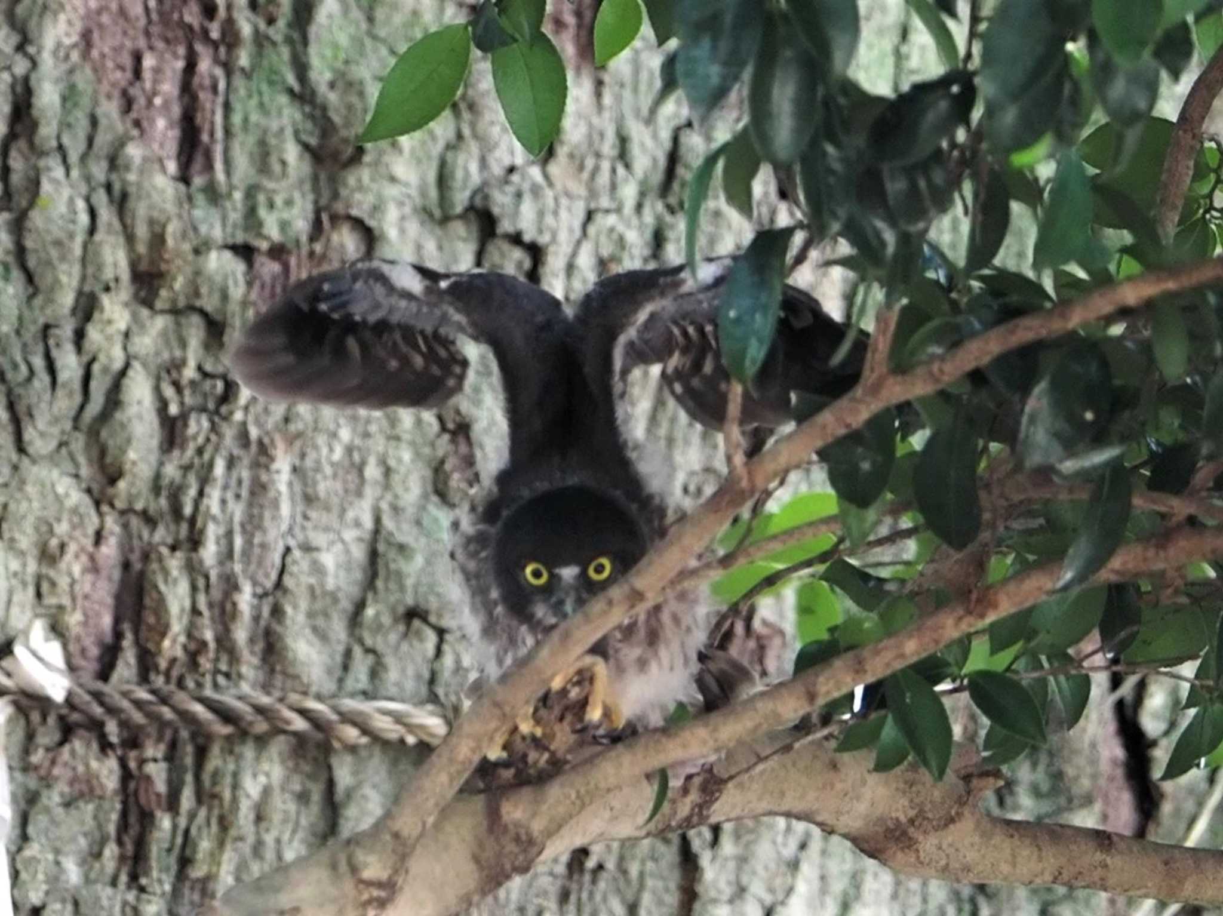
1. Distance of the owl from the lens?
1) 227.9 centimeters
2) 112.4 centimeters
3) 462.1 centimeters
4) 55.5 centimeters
2) 112.4 centimeters
